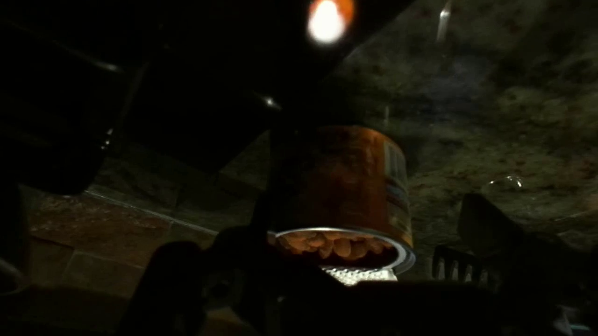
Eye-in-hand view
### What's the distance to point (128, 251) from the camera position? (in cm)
29.3 centimetres

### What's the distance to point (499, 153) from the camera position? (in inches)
7.8 inches

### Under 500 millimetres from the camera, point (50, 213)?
yes

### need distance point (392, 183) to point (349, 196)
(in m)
0.028 metres

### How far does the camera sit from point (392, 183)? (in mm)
172 millimetres

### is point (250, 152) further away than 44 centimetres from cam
no

